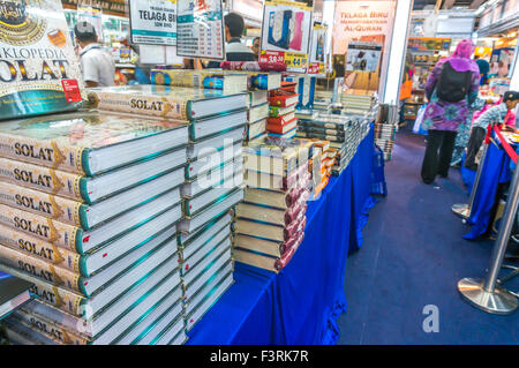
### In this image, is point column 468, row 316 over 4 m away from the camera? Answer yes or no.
No

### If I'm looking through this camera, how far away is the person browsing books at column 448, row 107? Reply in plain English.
3.98 m, roughly.

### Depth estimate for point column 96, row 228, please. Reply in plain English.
That's 0.75 m.

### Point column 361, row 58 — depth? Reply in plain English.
That's 3.80 m.

